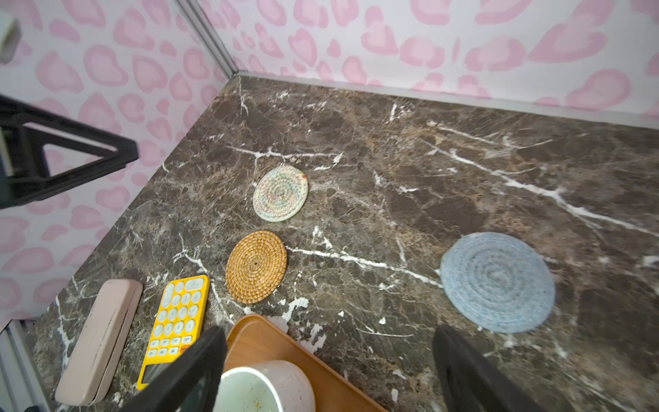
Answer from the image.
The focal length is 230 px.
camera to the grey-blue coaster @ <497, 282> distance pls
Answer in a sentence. From where the picture was taken, the grey-blue coaster @ <497, 282> is about 26.1 cm away.
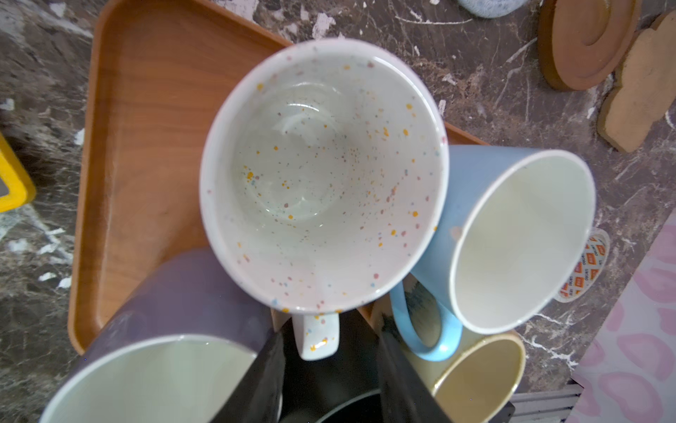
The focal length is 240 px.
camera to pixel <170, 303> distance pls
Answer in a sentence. From where the picture was taken, pixel <170, 303> is about 10.7 cm away.
